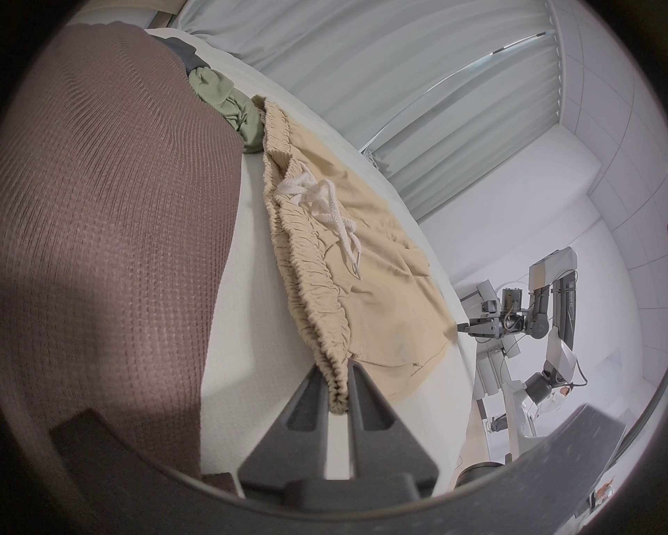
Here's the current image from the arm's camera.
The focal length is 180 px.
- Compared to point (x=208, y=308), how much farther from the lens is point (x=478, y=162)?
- approximately 52.9 in
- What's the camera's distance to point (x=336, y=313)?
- approximately 4.0 in
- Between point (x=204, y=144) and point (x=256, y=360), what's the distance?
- approximately 5.3 in
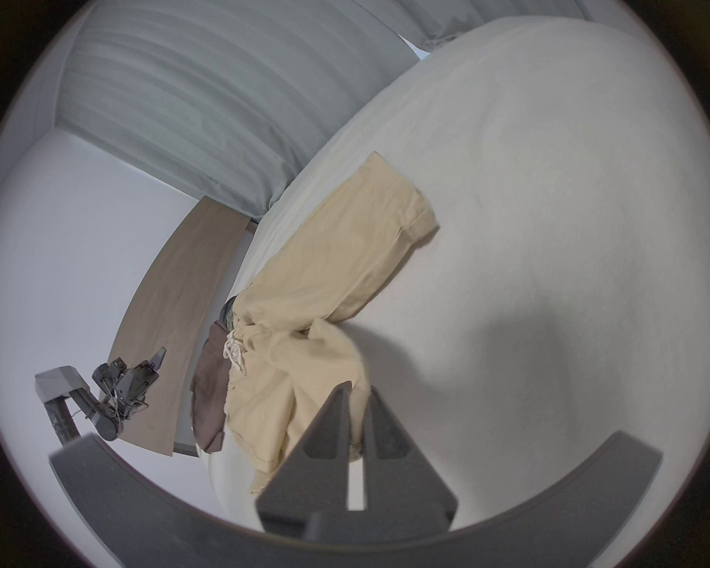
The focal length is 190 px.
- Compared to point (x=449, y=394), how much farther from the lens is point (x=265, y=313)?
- approximately 6.0 in
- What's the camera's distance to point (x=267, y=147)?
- approximately 34.9 in
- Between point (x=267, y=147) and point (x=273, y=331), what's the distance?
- approximately 44.6 in
